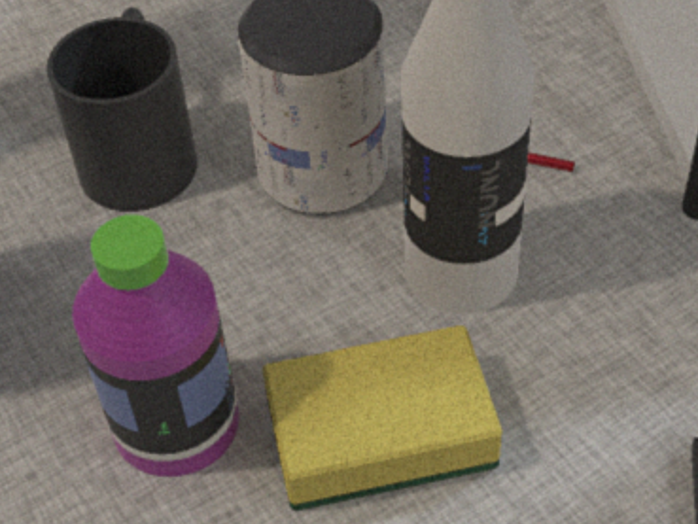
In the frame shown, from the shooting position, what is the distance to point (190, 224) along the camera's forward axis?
722 millimetres

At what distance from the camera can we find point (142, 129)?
686mm

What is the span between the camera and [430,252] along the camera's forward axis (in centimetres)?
64.4

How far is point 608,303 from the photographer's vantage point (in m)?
0.67

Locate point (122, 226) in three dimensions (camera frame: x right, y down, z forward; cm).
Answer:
(-9.4, -1.5, 54.0)

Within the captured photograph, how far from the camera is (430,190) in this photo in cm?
60.9

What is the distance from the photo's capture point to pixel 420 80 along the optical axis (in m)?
0.57

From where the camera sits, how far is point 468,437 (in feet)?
1.93

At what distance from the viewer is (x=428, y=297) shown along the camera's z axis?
2.206ft
